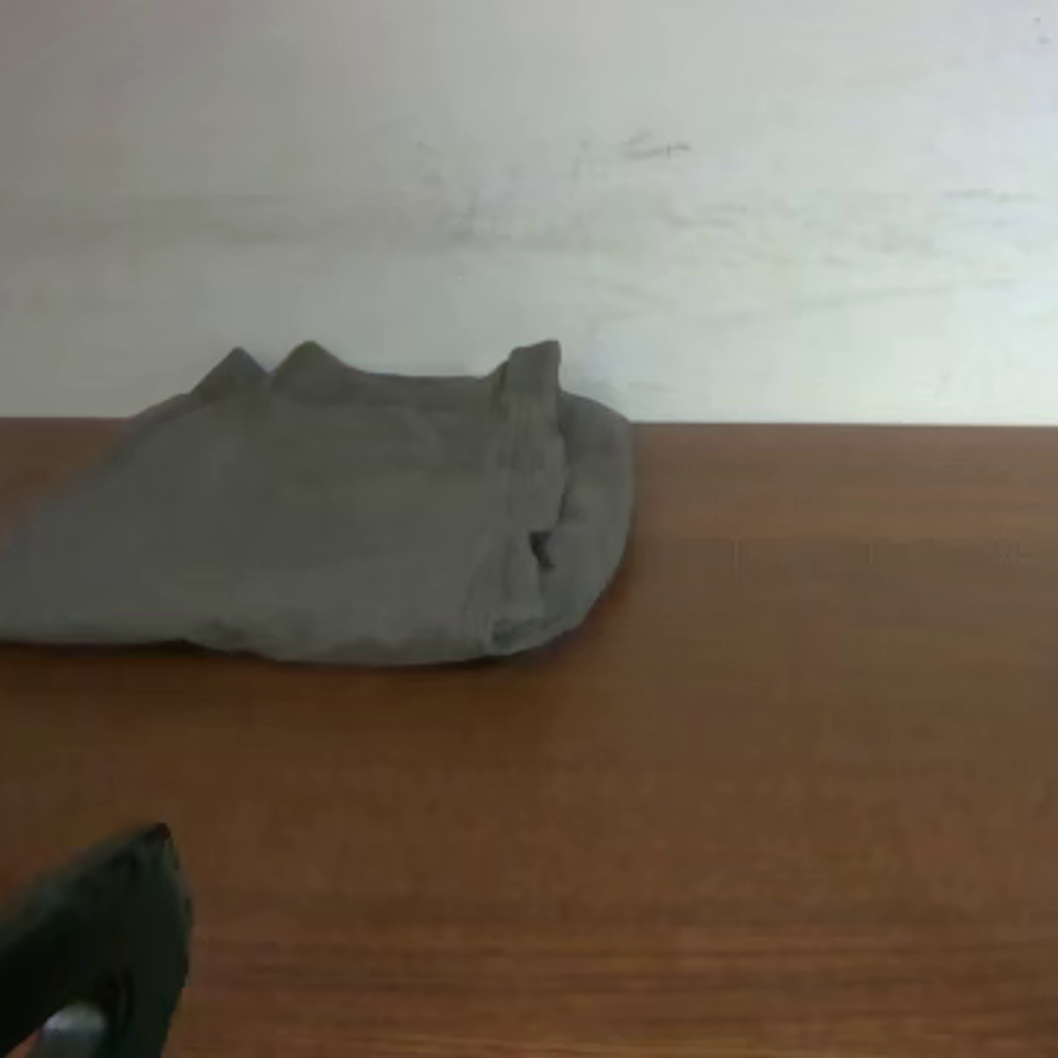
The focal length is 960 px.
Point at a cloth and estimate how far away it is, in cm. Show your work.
Pixel: (342, 515)
Endpoints: (42, 504), (630, 504)
Apparent size = 630 − 42 = 588 px
Actual size ≈ 30.4 cm
Depth = focal length × actual size / apparent size = 960 × 30.4 / 588 = 49.6 cm
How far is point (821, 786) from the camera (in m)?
0.341
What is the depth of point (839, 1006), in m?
0.267
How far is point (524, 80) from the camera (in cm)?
53.5
